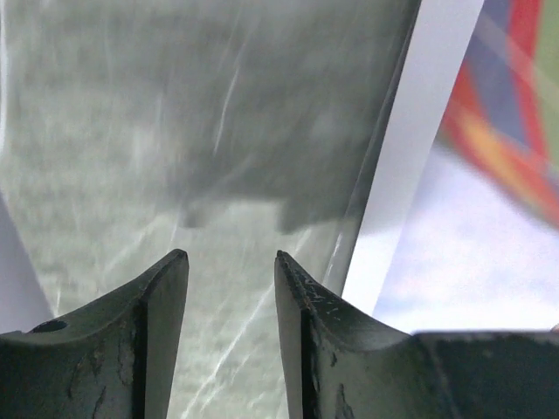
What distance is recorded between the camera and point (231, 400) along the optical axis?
23.9 centimetres

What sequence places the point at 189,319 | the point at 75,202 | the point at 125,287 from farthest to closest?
the point at 189,319 → the point at 75,202 → the point at 125,287

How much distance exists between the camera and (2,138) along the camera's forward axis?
0.135 meters

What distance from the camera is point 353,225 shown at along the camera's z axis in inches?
6.32

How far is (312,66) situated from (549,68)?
72 mm

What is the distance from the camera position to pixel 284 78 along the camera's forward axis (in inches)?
4.93

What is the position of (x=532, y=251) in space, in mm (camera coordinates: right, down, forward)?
(104, 17, 164)

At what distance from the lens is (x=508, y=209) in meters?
0.152

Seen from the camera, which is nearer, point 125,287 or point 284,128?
point 125,287

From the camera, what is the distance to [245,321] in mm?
194

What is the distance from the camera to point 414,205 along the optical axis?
0.500 feet

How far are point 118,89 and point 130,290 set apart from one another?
0.234 feet

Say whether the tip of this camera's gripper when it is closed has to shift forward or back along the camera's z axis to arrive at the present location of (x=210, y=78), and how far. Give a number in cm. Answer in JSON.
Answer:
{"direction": "back", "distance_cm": 2.3}

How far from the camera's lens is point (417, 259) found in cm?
16.6

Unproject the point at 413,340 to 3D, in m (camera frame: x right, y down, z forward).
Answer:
(0.014, 0.014, 0.041)

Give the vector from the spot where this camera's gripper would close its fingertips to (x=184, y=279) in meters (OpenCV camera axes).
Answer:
(-0.022, 0.013, 0.016)

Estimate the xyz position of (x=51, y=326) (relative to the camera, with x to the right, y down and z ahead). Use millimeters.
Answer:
(-46, 24, 71)

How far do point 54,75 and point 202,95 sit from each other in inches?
2.02

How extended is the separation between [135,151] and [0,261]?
98 millimetres

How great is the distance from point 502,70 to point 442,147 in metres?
0.029

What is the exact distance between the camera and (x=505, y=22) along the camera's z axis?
0.376 feet

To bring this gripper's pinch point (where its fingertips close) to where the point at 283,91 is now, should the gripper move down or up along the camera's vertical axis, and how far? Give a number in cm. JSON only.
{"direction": "up", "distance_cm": 5.8}

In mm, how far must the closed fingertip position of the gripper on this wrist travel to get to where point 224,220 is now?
17

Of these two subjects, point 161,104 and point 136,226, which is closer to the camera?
point 161,104

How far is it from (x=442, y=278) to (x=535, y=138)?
6.8 centimetres

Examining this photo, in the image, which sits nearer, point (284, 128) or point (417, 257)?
point (284, 128)

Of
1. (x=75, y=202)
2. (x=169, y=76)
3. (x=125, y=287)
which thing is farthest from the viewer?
(x=75, y=202)
